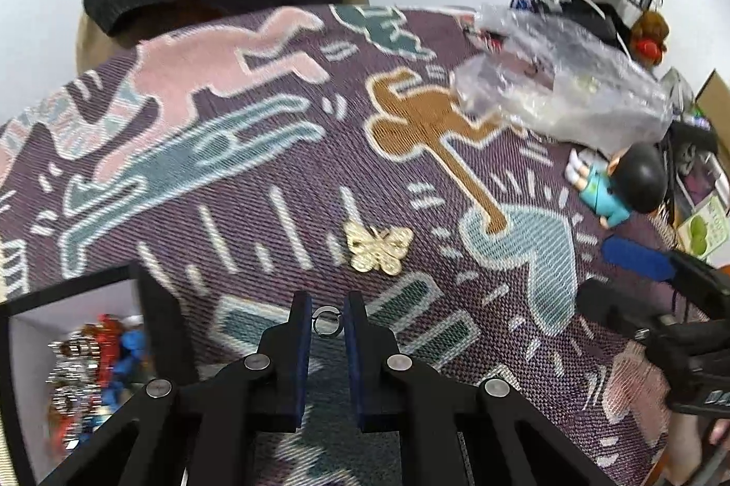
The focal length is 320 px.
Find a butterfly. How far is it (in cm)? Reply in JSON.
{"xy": [373, 249], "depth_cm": 19.0}
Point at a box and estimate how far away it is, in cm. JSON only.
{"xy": [58, 319], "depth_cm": 12.1}
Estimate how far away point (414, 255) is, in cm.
19.2
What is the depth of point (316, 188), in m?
0.21
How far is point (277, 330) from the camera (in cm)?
9.4
